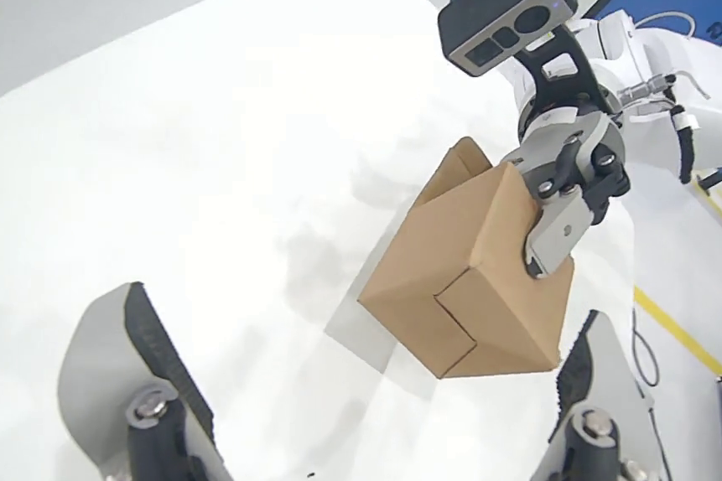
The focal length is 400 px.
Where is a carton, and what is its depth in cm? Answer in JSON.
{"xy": [449, 280], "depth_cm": 18.2}
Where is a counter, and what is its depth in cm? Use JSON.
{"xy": [122, 180], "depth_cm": 24.9}
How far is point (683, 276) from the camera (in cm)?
211.3
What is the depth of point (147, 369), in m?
0.08
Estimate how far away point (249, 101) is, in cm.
32.5
